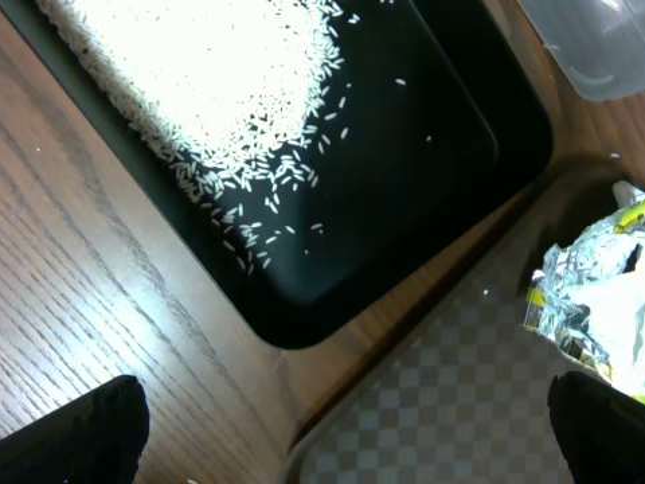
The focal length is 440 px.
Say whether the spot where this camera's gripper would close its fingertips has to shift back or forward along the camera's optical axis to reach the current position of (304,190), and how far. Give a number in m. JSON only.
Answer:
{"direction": "forward", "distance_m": 0.150}

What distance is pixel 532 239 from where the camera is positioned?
0.266 metres

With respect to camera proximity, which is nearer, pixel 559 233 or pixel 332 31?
pixel 332 31

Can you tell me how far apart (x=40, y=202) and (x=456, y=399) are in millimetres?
259

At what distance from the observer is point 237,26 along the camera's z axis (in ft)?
0.761

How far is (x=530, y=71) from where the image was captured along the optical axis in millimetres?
260

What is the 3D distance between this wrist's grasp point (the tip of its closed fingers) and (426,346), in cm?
17.8

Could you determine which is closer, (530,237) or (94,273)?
(94,273)

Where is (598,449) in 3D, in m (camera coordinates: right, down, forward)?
(0.051, 0.038, 0.076)

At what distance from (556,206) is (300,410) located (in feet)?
0.663

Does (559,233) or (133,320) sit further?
(559,233)

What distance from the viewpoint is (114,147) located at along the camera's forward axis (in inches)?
8.42

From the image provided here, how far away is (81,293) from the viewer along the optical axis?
23.7cm

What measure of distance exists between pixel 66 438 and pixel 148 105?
19.0 centimetres

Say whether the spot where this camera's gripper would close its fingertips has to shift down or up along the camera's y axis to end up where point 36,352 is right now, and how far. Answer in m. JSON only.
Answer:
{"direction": "down", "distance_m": 0.025}

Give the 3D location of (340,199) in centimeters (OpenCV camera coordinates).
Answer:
(1.1, -2.4, 24.8)

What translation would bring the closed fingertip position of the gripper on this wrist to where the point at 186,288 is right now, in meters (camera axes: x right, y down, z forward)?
(-0.079, -0.008, 0.149)

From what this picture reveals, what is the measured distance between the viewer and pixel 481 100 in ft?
0.813

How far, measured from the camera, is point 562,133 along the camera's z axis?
0.872 ft

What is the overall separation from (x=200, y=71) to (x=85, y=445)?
19.6 cm

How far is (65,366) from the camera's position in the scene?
9.43 inches

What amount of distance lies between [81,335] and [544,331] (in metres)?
0.263

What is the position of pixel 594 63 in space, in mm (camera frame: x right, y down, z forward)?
(154, -101, 237)

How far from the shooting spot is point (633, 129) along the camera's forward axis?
27.3 cm

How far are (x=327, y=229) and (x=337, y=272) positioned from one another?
26 mm
